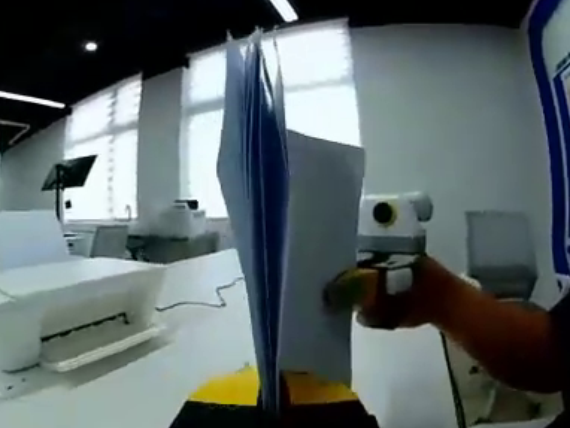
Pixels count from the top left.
Of the pair the spot at pixel (500, 251) and the spot at pixel (38, 187), the one farther out is the spot at pixel (38, 187).
Comparing the spot at pixel (94, 348) and the spot at pixel (76, 366), the more distant object is the spot at pixel (94, 348).
The spot at pixel (469, 385) is at a depth of 4 ft.
The spot at pixel (454, 130) appears at a camera distance of 7 ft.
Measured from the camera, the spot at pixel (496, 126) is 7 ft away.
In the real scene, the spot at pixel (94, 348) and the spot at pixel (469, 385) are separated by 6 ft, point to point.
The spot at pixel (500, 251) lies at a distance from the spot at pixel (38, 187) of about 19 ft.
The real-world distance between the spot at pixel (454, 130) and the spot at pixel (76, 366) is approximately 9 ft.
